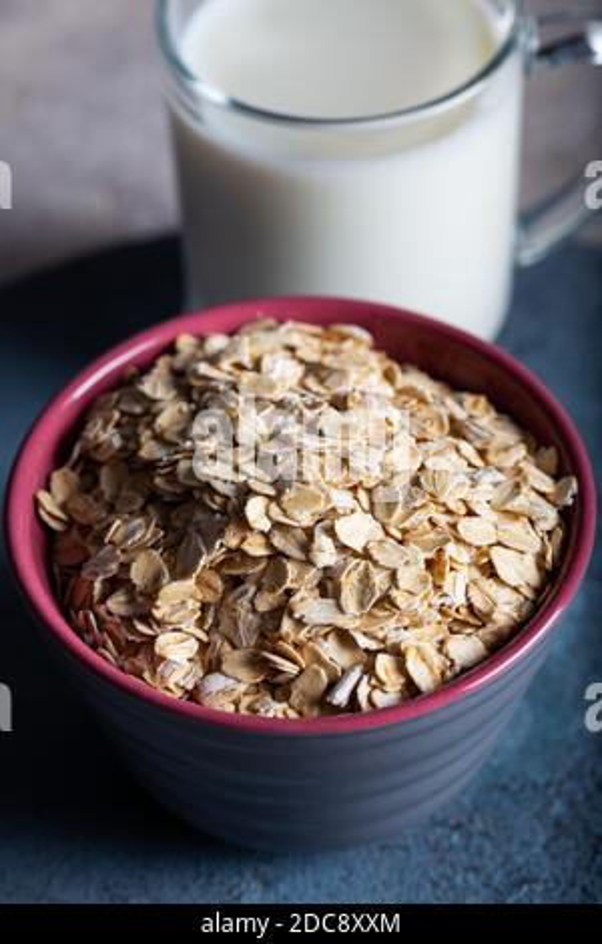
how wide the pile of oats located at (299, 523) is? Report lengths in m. Probably around 0.11 metres.
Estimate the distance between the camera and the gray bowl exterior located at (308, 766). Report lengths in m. The depth is 0.49 metres.
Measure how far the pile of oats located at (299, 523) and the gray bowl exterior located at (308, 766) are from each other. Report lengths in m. It's about 0.05 metres.
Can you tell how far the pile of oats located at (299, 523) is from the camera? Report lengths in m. Roughly 0.50 metres from the viewpoint.
